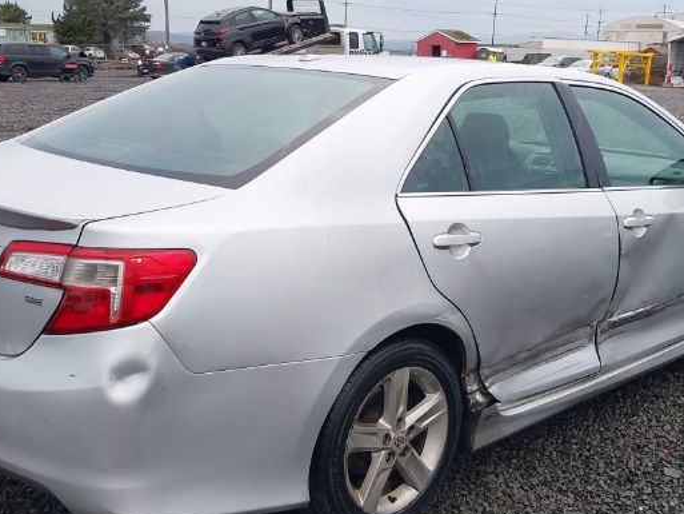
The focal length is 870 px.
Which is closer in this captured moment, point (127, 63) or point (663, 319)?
point (663, 319)

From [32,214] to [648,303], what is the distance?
2.59m

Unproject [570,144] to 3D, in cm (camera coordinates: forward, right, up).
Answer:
(353, 92, 45)

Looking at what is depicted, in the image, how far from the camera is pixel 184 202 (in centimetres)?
238

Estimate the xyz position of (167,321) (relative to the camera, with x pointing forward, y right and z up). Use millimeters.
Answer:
(2178, -437, -161)

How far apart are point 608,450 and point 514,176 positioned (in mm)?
1208

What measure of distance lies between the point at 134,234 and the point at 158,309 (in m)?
0.20

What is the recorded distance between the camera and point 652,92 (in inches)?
1382

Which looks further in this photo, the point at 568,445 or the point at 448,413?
the point at 568,445

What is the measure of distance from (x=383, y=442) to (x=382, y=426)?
0.17ft

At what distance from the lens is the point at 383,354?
8.54 ft

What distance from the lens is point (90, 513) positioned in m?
2.22

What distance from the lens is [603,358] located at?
3.51 m

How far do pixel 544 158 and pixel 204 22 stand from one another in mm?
29231

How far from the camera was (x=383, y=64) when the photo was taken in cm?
334

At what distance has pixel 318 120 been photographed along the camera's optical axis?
9.28ft

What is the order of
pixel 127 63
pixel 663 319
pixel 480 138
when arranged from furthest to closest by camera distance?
pixel 127 63 → pixel 663 319 → pixel 480 138

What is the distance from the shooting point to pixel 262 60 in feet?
12.0

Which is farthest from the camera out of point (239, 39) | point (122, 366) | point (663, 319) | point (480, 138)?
point (239, 39)

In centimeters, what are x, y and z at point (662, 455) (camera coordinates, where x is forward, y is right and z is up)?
(347, 129, -80)

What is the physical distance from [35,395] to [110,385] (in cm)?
22

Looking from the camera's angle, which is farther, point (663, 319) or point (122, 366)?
point (663, 319)

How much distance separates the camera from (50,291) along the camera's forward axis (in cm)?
221
